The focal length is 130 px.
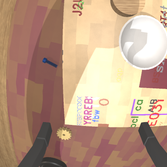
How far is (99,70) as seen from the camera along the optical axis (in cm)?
22.5

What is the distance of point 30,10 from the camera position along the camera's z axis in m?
0.193

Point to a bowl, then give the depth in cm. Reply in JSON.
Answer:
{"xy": [143, 42], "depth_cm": 19.5}

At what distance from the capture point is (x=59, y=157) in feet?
1.076

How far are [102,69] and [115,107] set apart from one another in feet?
0.278

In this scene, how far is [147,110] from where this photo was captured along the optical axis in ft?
0.810

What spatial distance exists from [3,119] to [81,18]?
1.382 metres

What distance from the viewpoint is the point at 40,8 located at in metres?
0.191

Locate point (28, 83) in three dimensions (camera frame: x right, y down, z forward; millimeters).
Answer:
(-115, 0, 246)

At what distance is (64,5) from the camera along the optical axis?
18.7 centimetres

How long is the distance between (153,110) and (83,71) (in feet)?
0.579

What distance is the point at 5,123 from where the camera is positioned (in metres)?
1.166

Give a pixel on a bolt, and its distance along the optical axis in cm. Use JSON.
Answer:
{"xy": [48, 62], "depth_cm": 22.0}

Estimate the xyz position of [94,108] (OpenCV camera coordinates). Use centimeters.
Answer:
(2.2, 5.0, 25.3)

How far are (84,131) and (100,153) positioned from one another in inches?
3.73

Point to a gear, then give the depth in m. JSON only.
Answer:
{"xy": [64, 133], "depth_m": 0.275}

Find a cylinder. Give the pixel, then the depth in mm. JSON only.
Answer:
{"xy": [127, 7], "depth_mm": 158}

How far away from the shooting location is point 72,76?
0.763ft
